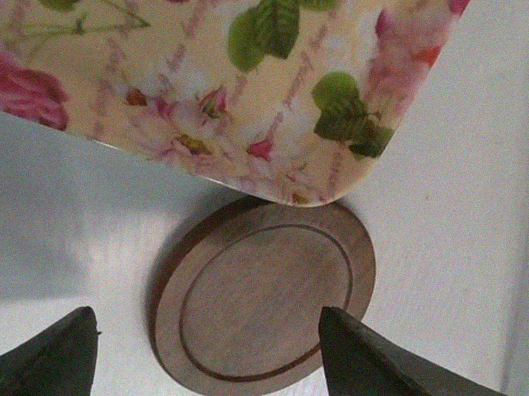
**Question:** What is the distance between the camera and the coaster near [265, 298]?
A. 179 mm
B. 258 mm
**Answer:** A

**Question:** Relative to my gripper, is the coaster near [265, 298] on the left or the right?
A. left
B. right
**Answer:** B

